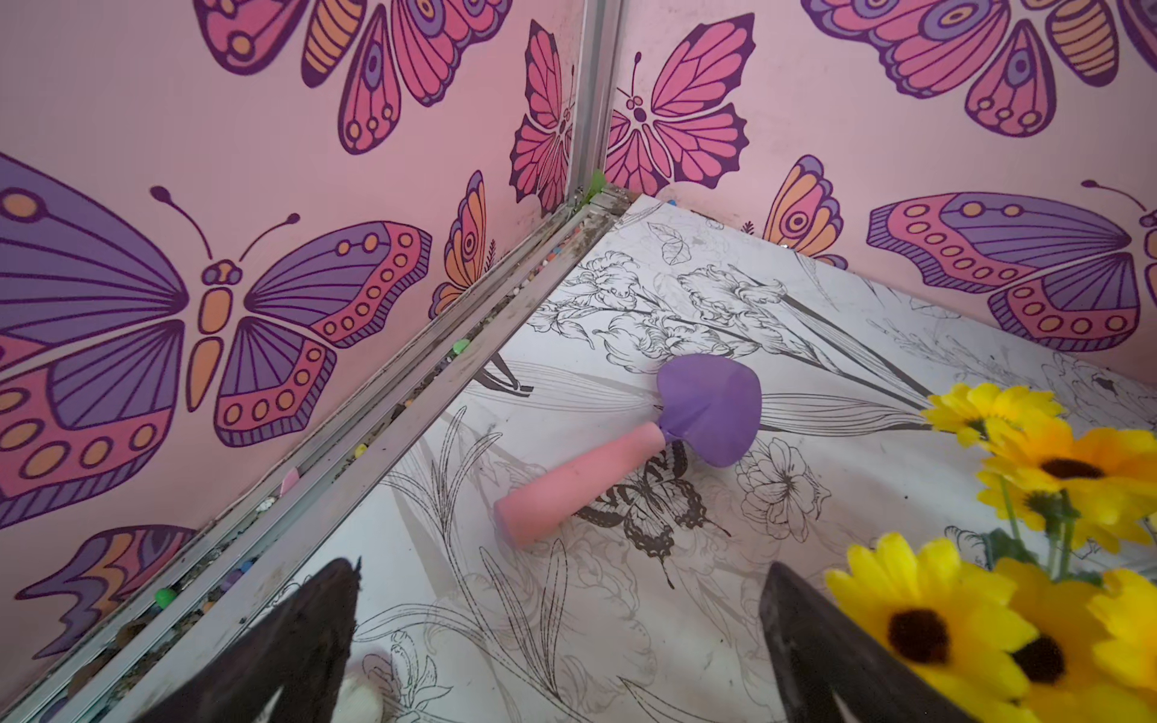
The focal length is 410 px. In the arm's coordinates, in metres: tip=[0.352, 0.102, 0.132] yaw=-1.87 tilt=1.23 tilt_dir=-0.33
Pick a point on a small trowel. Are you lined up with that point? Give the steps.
Small trowel: at (626, 456)
Where the gripper would land, going straight down: (538, 669)
Error right in the image ≈ 0.045 m
Error up in the image ≈ 0.089 m
Image right, in the arm's axes = (cos(yaw), sin(yaw)) = (cos(-1.87), sin(-1.87)) = (-0.295, -0.956)
Image up, in the arm's axes = (-sin(yaw), cos(yaw)) = (0.956, -0.295)
Move = error right * image right + error up * image up = 0.045 * (-0.295, -0.956) + 0.089 * (0.956, -0.295) = (0.072, -0.069) m
Target = tip + move = (0.352, 0.102) + (0.072, -0.069) = (0.424, 0.033) m
Length of the move = sqrt(0.072^2 + (-0.069)^2) = 0.100 m
Lined up (within 0.02 m)? 0.100 >= 0.02, so no
